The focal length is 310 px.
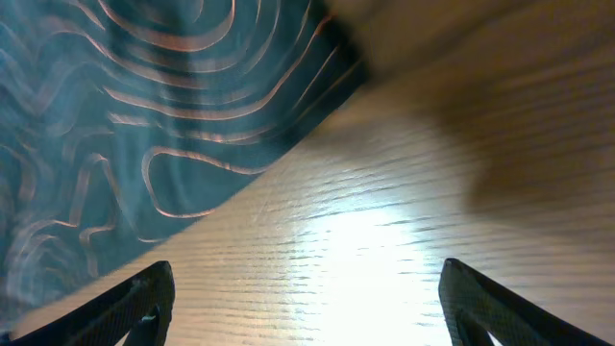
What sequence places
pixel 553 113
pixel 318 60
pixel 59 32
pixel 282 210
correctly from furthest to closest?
pixel 59 32
pixel 282 210
pixel 318 60
pixel 553 113

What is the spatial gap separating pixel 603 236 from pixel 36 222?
34.8 centimetres

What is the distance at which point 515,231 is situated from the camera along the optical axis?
0.110 meters

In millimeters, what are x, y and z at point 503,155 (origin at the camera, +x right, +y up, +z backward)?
(68, 6, -106)

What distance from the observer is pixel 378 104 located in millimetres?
120

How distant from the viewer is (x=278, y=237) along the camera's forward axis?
15.3 centimetres

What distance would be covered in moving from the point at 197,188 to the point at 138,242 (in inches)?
2.72

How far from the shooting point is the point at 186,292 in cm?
19.2

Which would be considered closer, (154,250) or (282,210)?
(282,210)

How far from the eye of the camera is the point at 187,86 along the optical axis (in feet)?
0.510

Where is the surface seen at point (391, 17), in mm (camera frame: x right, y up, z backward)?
(31, 55, -111)

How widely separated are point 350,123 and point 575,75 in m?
0.072

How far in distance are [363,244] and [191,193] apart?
96 millimetres

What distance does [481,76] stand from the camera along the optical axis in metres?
0.104

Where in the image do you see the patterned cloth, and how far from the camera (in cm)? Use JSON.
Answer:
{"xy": [126, 125], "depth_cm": 18.0}

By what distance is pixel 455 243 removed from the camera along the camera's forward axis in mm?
119

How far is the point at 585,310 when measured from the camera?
0.350ft

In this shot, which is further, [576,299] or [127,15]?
[127,15]
